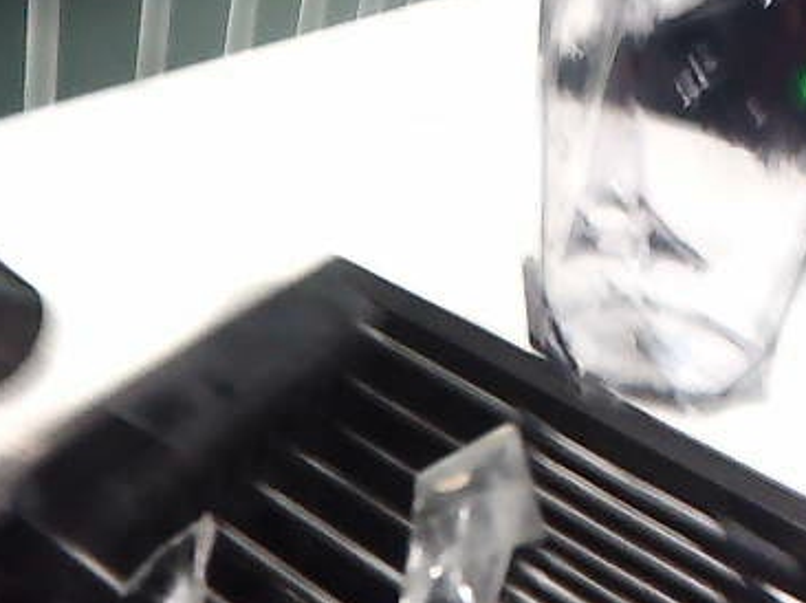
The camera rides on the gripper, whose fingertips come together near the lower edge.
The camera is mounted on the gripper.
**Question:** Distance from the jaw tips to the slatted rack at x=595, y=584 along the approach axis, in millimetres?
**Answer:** Roughly 254 millimetres ahead of the tips.

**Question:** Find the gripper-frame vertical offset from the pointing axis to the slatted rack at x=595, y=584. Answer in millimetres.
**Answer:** It's 306 millimetres down.

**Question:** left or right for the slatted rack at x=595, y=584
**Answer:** Going by the photo, right.

